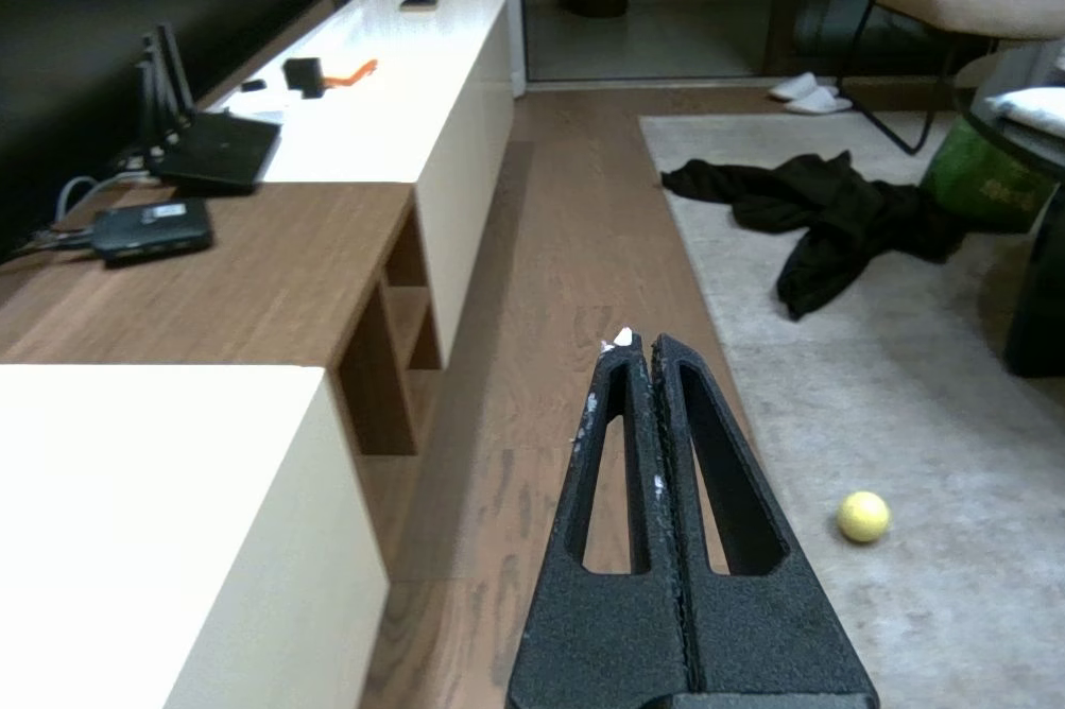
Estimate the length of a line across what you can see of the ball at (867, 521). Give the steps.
Physical size ≈ 6.4 cm
Edges: (845, 498), (881, 535)
Size in the image = √((881 - 845)² + (535 - 498)²) = 52 px
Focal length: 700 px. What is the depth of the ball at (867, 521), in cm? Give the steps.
Distance = focal length × physical size / size in the image = 700 × 6.4 / 52 = 86.2 cm
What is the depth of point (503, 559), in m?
0.915
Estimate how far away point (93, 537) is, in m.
0.423
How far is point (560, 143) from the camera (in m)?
2.065
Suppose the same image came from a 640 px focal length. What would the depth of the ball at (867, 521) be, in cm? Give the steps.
Distance = focal length × physical size / size in the image = 640 × 6.4 / 52 = 78.8 cm
